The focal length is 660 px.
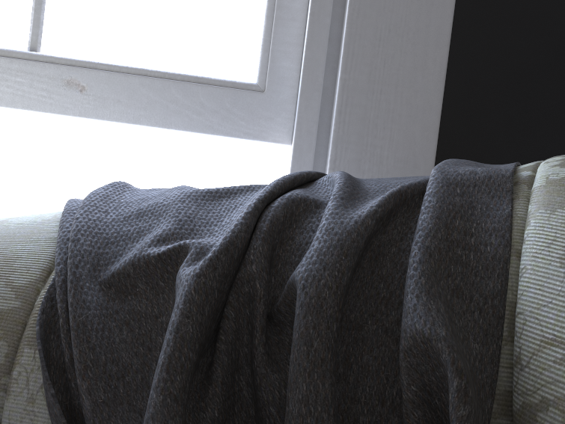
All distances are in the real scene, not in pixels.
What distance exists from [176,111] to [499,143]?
604mm

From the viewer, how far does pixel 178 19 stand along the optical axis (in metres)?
1.21

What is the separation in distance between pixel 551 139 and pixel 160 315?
980mm

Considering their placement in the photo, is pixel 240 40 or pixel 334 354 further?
pixel 240 40

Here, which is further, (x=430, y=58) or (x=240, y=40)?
(x=240, y=40)

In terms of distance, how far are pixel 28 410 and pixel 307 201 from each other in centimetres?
29

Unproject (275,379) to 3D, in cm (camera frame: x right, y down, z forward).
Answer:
(-1, 12, 47)

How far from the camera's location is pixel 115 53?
121 centimetres

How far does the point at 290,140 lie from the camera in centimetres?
119

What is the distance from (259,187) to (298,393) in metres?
0.30

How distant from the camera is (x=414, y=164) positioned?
1111 mm

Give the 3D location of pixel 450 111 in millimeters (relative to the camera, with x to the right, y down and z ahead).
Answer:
(319, -191, 1256)

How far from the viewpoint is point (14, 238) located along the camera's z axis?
65 cm

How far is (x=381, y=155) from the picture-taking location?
1.11 m

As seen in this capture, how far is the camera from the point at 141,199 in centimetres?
68

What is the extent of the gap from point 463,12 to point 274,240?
2.92 ft

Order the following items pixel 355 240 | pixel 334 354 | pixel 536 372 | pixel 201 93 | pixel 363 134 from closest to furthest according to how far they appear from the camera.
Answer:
pixel 536 372 → pixel 334 354 → pixel 355 240 → pixel 363 134 → pixel 201 93

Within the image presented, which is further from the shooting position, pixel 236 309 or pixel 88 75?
pixel 88 75

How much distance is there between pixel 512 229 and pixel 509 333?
0.28 feet

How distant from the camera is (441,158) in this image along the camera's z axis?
4.11 feet

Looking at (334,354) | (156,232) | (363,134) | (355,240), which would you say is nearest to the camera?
(334,354)

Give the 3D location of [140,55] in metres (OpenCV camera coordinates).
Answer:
(-0.25, -0.28, 1.21)

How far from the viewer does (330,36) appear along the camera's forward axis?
1.16 m
